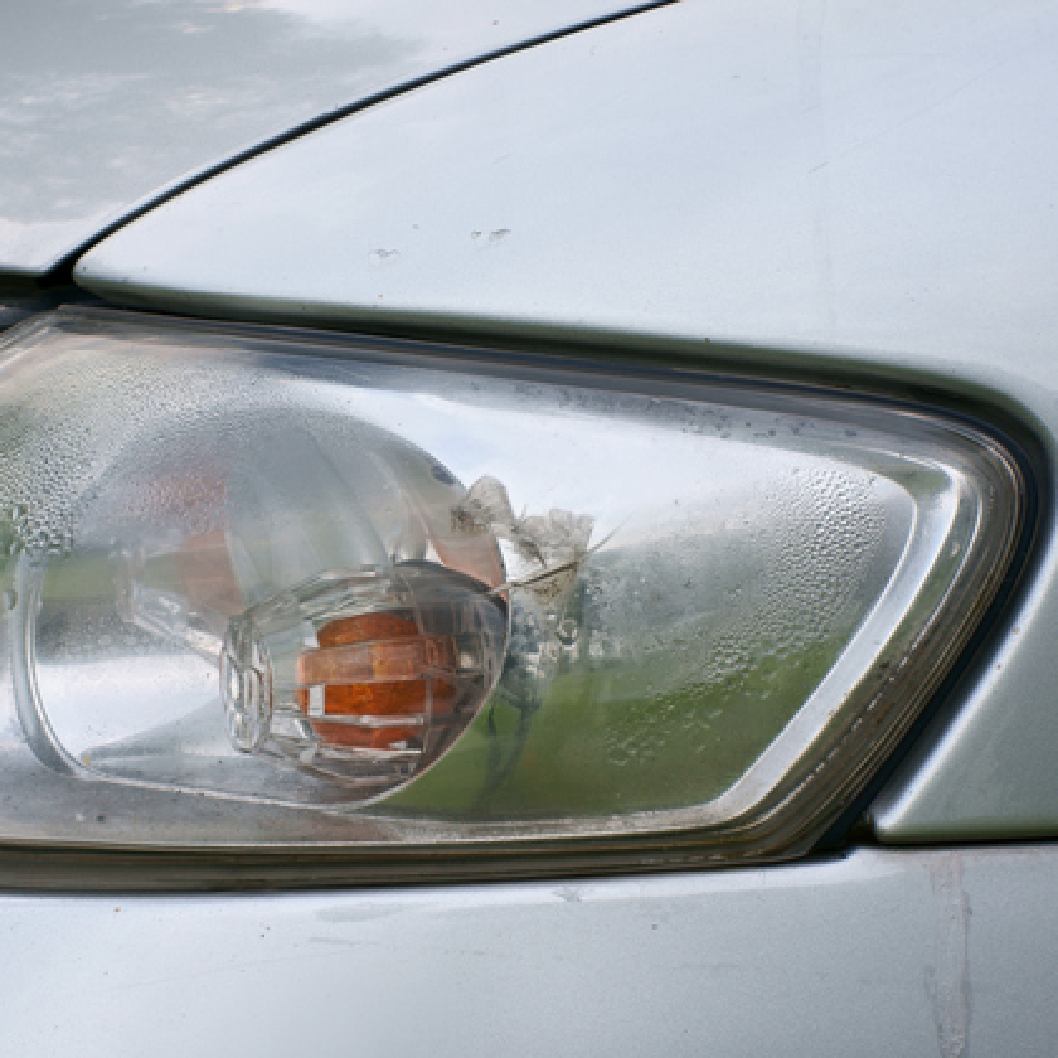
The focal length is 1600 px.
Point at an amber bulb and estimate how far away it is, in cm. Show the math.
Location: (376, 681)
Edge pixels: (298, 688), (454, 668)
Apparent span = sqrt((454 - 298)^2 + (688 - 668)^2) = 157 px
Real span: about 2.8 cm
Distance from the camera = focal length * real span / apparent span = 1600 * 2.8 / 157 = 28.5 cm
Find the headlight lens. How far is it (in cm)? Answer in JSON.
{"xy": [336, 613], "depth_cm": 28.3}
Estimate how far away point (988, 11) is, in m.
0.29
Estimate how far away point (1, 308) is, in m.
0.31
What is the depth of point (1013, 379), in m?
0.28
